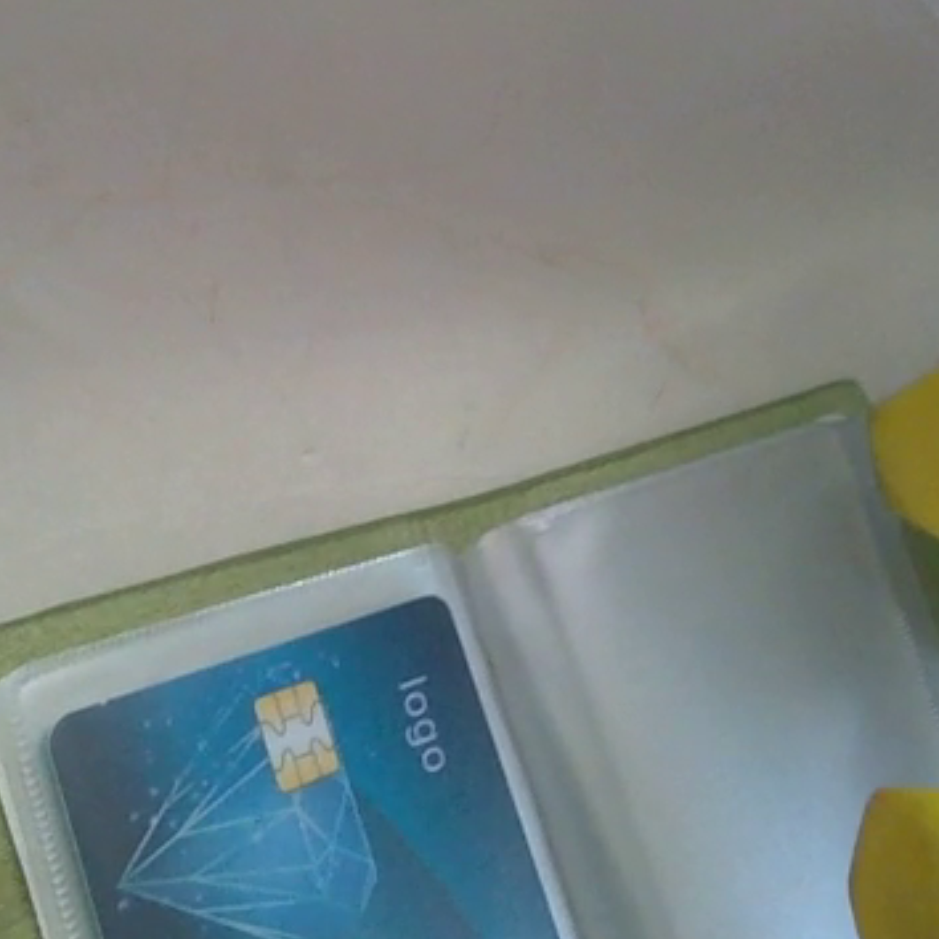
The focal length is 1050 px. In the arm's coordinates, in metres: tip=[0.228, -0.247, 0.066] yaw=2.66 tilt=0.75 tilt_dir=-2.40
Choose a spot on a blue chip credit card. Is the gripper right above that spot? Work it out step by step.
Blue chip credit card: at (311, 871)
Spot straight below the gripper: (319, 811)
Gap right in the picture ≈ -0.001 m
Gap up in the picture ≈ -0.006 m
Picture right, in the arm's axes = (cos(yaw), sin(yaw)) = (cos(2.66), sin(2.66)) = (-0.886, 0.463)
Picture up, in the arm's axes = (-sin(yaw), cos(yaw)) = (-0.463, -0.886)
Move = gap right × picture right + gap up × picture up = -0.001 × (-0.886, 0.463) + (-0.006) × (-0.463, -0.886) = (0.004, 0.005) m
Target = tip + move = (0.228, -0.247) + (0.004, 0.005) = (0.232, -0.242) m
Distance to move = √(0.004² + 0.005²) = 0.006 m
Lined up (within 0.02 m)? 0.006 < 0.02, so yes
